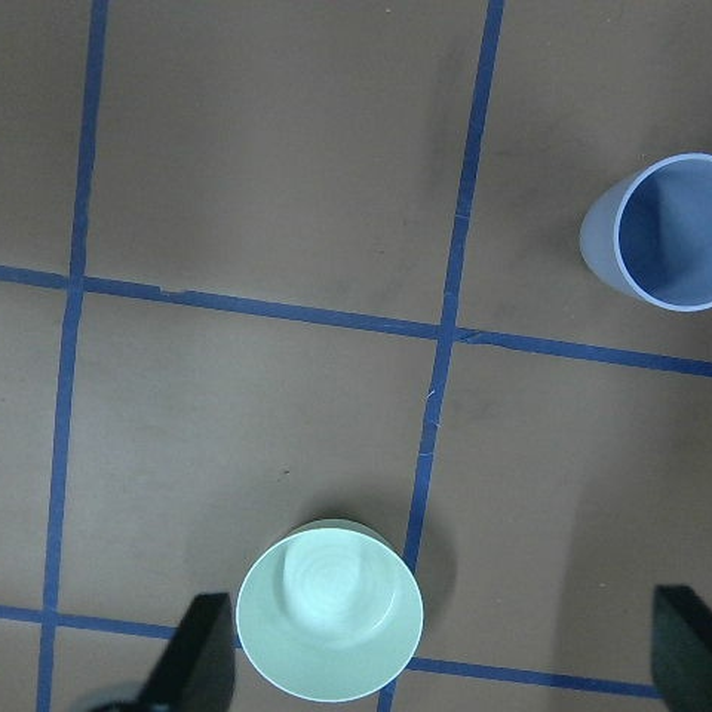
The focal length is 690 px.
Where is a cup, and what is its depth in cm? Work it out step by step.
Location: (330, 607)
Edge pixels: (255, 668), (402, 563)
Apparent size = √((402 - 255)² + (668 - 563)²) = 181 px
Actual size ≈ 11.3 cm
Depth = focal length · actual size / apparent size = 690 · 11.3 / 181 = 43.1 cm
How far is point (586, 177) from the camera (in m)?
0.433
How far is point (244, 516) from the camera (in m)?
0.463
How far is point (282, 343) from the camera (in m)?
0.446
